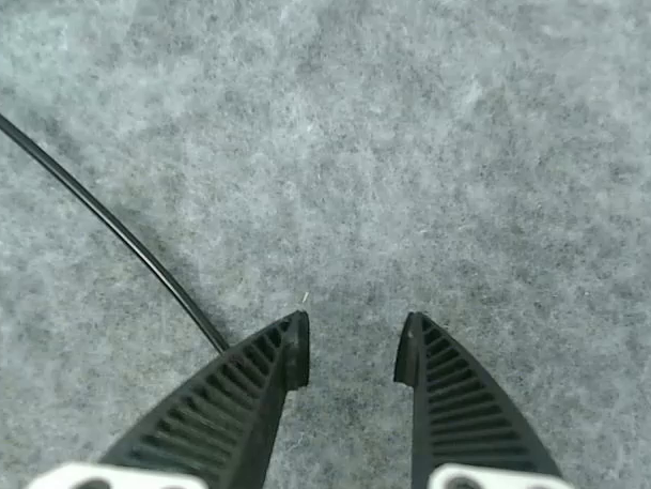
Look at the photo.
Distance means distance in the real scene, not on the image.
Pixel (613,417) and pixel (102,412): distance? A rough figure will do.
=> The distance from pixel (613,417) to pixel (102,412) is 14 centimeters.
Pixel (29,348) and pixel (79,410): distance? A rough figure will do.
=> The distance from pixel (29,348) to pixel (79,410) is 2 centimeters.
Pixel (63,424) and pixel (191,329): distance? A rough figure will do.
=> The distance from pixel (63,424) to pixel (191,329) is 4 centimeters.
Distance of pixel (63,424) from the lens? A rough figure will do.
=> From the lens, pixel (63,424) is about 13 centimeters away.
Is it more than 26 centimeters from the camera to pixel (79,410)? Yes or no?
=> No.
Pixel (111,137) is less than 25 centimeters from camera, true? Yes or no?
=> Yes.
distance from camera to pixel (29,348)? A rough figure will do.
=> From where the picture was taken, pixel (29,348) is about 13 centimeters away.
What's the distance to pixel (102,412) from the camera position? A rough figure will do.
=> From the lens, pixel (102,412) is about 13 centimeters away.
